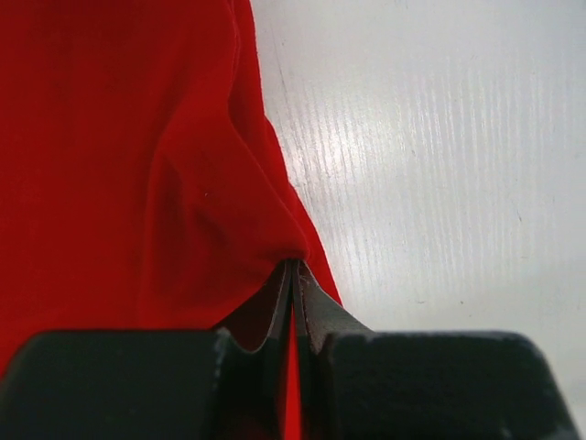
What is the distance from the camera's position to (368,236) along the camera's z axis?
16.5cm

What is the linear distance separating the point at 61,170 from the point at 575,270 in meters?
0.254

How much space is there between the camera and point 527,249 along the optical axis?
182 mm

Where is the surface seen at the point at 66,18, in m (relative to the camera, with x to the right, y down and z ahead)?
(-0.072, -0.068, 0.116)

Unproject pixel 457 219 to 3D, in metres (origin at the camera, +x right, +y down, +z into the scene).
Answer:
(0.082, -0.003, 0.170)

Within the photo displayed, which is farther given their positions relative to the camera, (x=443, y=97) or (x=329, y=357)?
(x=443, y=97)

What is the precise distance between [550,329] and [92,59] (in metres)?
0.261

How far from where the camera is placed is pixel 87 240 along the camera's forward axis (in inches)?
5.61

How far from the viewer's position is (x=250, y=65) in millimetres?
129

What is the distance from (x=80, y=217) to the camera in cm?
13.9

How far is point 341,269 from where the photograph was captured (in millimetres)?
168

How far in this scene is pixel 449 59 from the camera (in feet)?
0.478

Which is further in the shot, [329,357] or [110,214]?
[110,214]

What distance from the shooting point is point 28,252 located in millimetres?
140

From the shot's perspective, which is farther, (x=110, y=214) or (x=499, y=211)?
(x=499, y=211)

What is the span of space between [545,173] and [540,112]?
3.0 centimetres

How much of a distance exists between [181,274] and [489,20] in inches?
6.50

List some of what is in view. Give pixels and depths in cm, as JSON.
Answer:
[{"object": "cloth", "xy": [166, 183], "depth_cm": 13.7}]
